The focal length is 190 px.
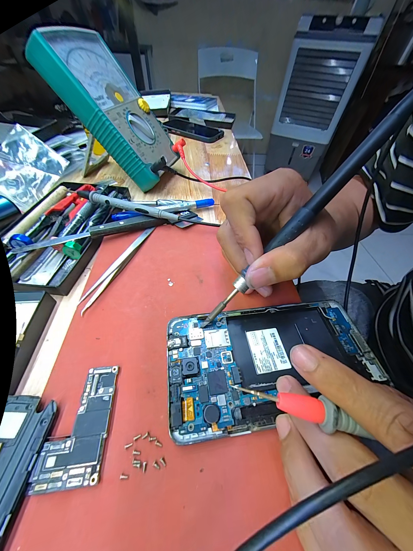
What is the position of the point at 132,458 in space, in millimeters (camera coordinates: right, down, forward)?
(-41, 100, 106)

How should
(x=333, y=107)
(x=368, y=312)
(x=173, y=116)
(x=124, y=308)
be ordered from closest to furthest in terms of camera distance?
(x=124, y=308) → (x=368, y=312) → (x=173, y=116) → (x=333, y=107)

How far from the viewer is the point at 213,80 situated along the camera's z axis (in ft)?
5.165

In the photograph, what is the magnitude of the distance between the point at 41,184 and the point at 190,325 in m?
0.277

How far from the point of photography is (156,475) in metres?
0.102

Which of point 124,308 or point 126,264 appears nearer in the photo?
point 124,308

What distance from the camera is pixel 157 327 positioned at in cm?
15.3

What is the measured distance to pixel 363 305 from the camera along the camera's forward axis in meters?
0.320

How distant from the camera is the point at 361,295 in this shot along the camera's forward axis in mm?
330

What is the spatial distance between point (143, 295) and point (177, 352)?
0.062m

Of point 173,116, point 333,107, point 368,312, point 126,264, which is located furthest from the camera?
point 333,107

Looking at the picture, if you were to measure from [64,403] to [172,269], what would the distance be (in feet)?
0.405

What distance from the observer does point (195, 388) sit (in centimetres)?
12.3

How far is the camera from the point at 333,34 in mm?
1214

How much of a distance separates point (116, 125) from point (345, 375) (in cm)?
32.2

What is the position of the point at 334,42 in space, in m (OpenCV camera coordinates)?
(0.824, -1.498, 1.240)

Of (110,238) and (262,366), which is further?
(110,238)

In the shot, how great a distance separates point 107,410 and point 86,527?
45 mm

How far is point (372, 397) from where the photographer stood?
7.8 centimetres

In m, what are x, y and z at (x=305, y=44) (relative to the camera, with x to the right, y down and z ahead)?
(0.642, -1.499, 1.255)

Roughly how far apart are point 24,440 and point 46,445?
11 millimetres

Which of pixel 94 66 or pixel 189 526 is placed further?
pixel 94 66

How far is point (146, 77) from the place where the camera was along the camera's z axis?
1.987 m
